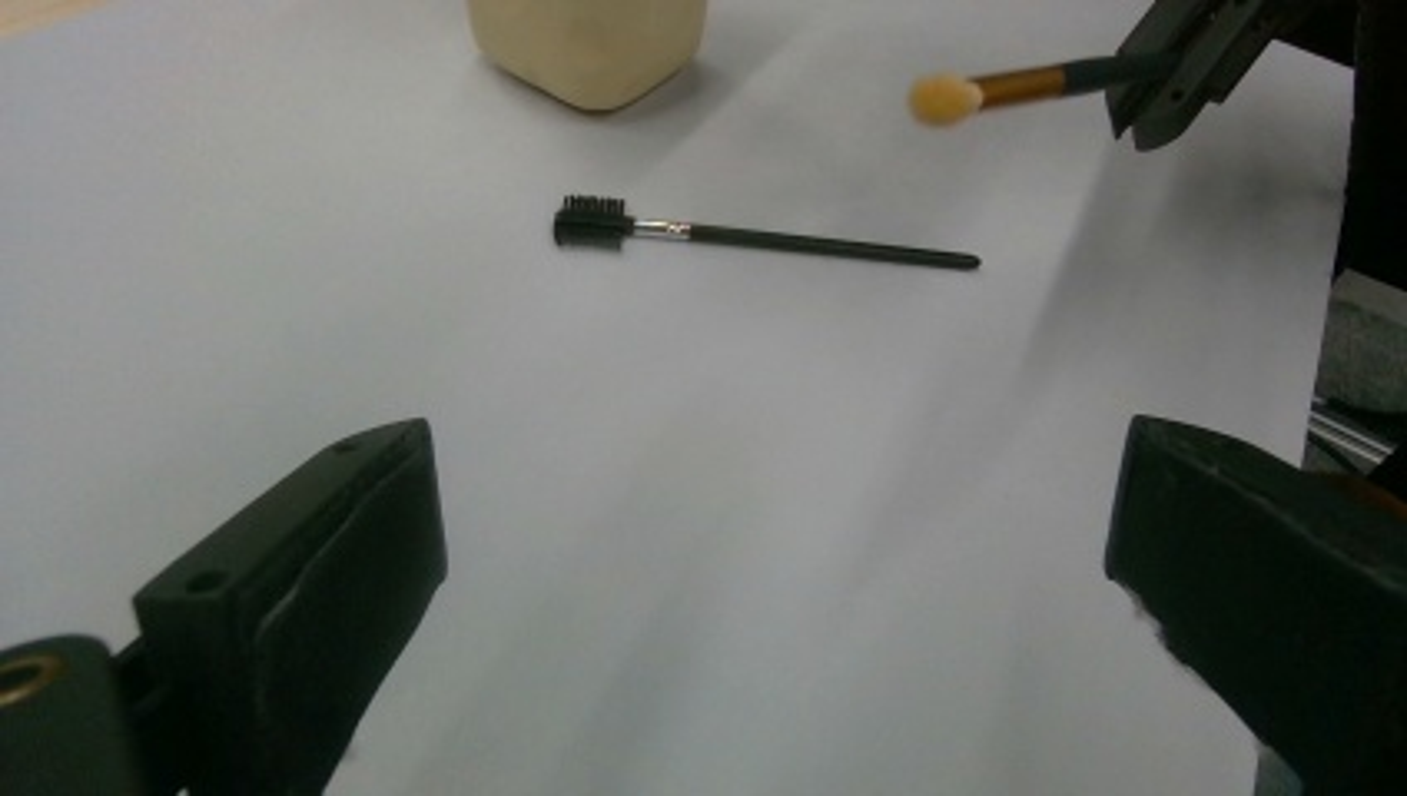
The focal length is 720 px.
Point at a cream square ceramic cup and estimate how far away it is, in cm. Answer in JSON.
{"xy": [592, 51], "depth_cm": 27.6}
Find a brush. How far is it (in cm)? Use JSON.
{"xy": [592, 223], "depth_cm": 26.2}
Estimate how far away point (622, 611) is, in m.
0.187
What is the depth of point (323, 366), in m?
0.218
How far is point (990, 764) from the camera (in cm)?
17.7
